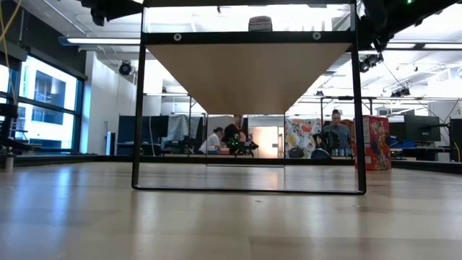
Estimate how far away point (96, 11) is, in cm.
43.8
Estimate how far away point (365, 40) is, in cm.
40.4
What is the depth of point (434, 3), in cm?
36.0
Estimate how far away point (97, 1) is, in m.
0.433
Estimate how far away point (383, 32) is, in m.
0.428
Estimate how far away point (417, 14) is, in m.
0.367
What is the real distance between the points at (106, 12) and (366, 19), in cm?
46.8
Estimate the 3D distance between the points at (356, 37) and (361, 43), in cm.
1.7
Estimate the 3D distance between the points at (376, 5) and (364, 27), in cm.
5.8
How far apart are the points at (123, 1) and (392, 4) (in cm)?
47.0
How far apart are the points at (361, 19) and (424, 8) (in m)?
0.086
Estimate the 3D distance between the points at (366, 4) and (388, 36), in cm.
10.4
